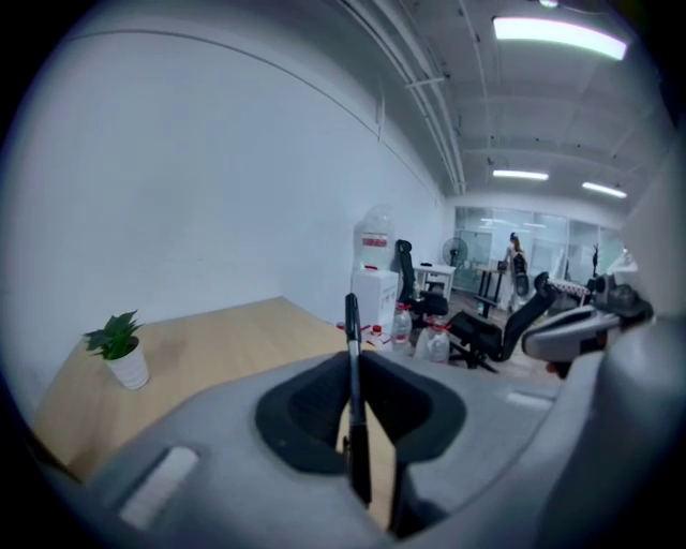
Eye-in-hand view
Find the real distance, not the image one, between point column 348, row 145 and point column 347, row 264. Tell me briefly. Best guess: 960 mm.
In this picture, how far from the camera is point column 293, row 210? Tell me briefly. Estimated at 862 mm.
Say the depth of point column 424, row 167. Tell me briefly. Its depth is about 2532 mm.
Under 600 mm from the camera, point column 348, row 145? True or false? False
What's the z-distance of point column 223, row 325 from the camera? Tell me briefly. About 513 mm from the camera.
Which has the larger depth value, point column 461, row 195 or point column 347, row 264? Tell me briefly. Point column 461, row 195 is further away.
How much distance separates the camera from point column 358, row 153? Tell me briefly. 1182 mm from the camera.
